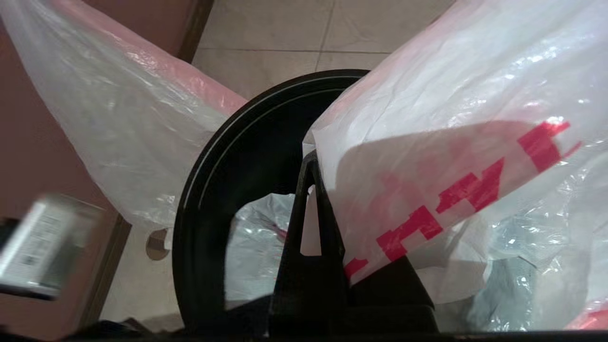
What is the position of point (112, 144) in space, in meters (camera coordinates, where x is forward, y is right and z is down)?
(0.356, -0.225, -0.034)

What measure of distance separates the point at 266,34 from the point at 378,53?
23.5cm

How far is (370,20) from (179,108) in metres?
0.43

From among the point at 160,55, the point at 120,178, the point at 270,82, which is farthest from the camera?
the point at 270,82

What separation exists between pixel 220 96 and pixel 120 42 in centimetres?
9.7

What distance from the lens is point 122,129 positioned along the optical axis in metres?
0.34

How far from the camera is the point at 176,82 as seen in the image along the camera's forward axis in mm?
283

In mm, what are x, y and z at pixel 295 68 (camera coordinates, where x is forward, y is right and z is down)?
(582, -19, -199)

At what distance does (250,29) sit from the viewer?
0.64m

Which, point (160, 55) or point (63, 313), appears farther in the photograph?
point (63, 313)

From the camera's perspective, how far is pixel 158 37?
58.1 centimetres

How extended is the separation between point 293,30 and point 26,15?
1.403 ft

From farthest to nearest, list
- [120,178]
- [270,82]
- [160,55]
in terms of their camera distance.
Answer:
1. [270,82]
2. [120,178]
3. [160,55]

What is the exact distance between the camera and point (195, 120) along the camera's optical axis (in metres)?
0.30

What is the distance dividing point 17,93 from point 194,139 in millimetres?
246

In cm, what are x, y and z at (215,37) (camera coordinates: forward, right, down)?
(65.8, -19.4, -29.4)

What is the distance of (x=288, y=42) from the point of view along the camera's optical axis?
0.60 metres

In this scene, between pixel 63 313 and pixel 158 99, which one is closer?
pixel 158 99

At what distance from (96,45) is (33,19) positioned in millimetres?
62

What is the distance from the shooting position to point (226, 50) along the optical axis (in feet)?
2.10

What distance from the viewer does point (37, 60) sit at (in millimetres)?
305

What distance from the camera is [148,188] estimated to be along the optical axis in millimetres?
392

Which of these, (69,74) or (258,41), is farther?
(258,41)
